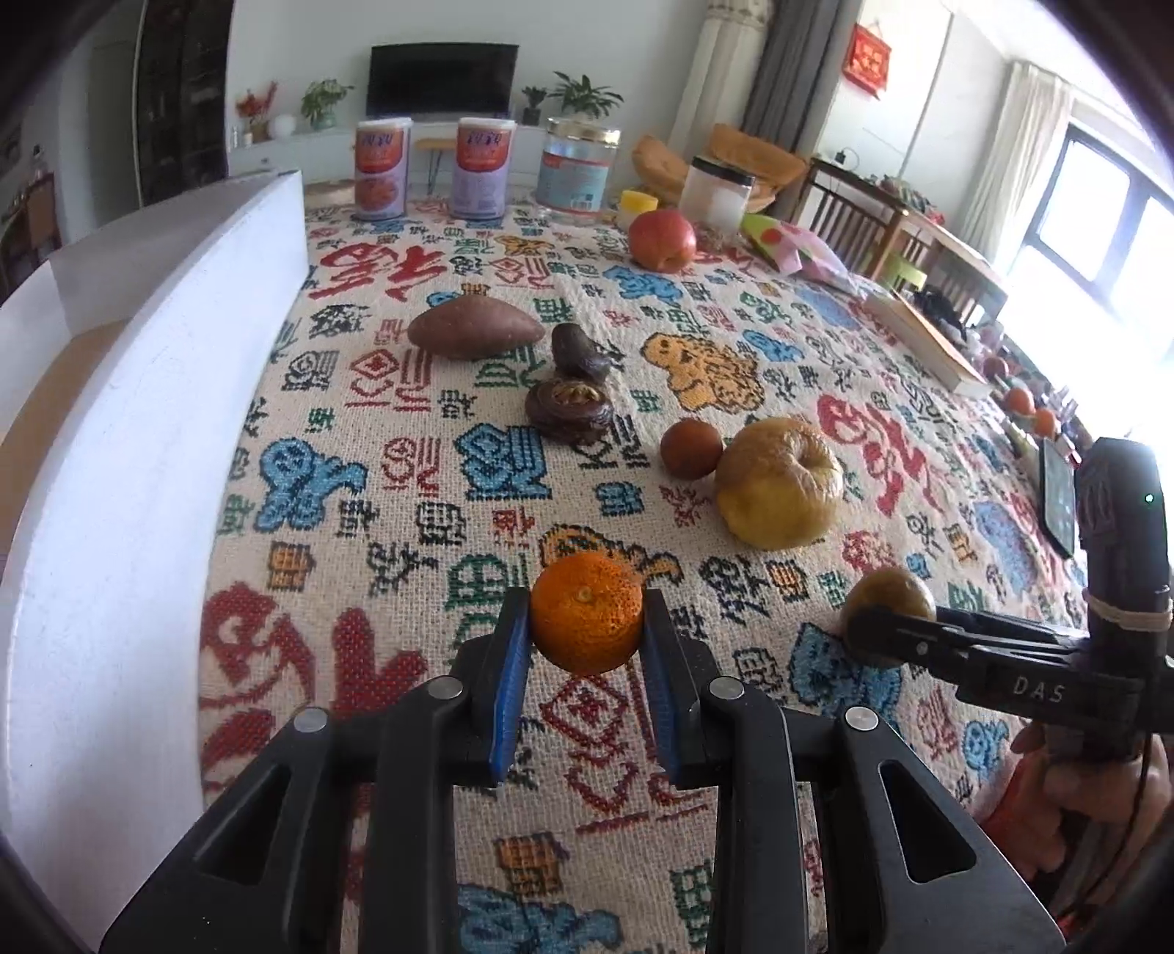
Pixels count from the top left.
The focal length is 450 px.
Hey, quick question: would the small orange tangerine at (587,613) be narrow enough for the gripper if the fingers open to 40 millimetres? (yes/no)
Yes

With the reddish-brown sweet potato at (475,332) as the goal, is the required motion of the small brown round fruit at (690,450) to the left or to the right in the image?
Left

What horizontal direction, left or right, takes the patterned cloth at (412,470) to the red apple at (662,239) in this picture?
Right

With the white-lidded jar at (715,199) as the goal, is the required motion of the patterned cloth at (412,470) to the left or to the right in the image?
Right

